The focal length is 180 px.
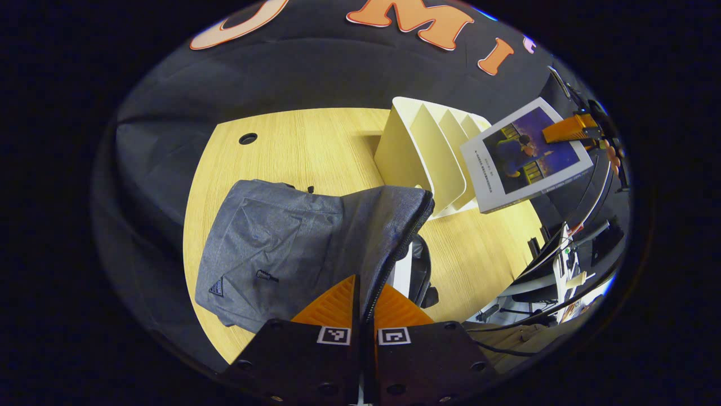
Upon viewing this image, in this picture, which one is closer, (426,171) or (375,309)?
(375,309)

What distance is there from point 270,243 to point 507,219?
2.142ft

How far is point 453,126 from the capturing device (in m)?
0.349

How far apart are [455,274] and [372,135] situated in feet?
1.537

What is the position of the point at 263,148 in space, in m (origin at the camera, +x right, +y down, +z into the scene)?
(-0.244, -0.169, 0.391)

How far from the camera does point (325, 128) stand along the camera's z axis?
466 mm

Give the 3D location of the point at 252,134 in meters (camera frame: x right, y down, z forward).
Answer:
(-0.300, -0.230, 0.405)

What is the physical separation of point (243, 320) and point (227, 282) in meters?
0.073

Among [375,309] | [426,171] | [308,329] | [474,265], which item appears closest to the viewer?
[308,329]

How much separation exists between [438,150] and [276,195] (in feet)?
1.071

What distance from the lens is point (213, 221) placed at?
253 millimetres

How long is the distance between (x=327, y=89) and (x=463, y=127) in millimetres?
423

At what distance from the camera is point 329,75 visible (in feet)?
1.293

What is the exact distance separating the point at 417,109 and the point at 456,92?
1.221 feet

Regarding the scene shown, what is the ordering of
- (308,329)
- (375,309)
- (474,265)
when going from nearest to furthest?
1. (308,329)
2. (375,309)
3. (474,265)

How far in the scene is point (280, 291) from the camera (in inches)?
9.29

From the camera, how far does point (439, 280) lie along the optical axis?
12.28 inches

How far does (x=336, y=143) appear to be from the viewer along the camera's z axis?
44.3 centimetres

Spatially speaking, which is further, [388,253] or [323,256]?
[323,256]

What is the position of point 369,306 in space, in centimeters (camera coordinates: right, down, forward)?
(0.6, 6.9, 9.4)

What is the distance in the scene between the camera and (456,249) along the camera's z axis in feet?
1.162

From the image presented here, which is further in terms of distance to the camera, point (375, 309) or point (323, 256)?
point (323, 256)

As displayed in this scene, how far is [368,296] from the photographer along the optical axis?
10.1cm
